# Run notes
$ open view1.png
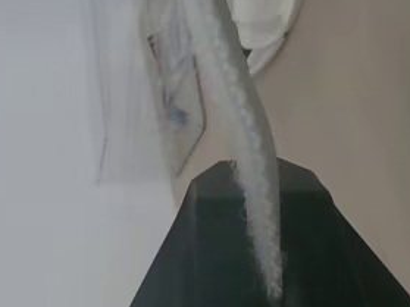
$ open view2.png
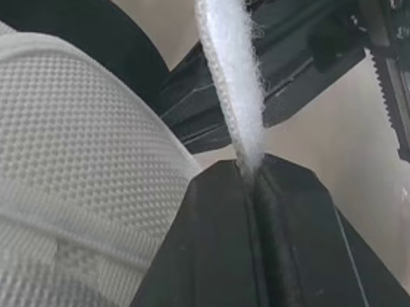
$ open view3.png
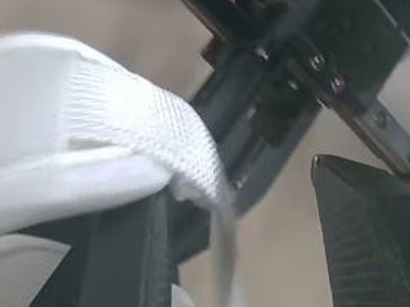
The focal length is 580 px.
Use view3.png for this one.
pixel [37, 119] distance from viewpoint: 0.08 metres
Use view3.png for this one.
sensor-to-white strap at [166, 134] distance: 0.08 metres
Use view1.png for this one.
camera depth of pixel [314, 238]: 0.06 metres
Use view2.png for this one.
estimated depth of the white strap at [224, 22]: 0.08 metres
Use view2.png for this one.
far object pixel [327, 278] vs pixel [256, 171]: pixel [256, 171]
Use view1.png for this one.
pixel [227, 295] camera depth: 0.06 metres
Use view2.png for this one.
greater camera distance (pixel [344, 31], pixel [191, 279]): pixel [344, 31]
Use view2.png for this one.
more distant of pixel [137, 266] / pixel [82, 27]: pixel [82, 27]
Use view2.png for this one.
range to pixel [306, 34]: 0.17 metres
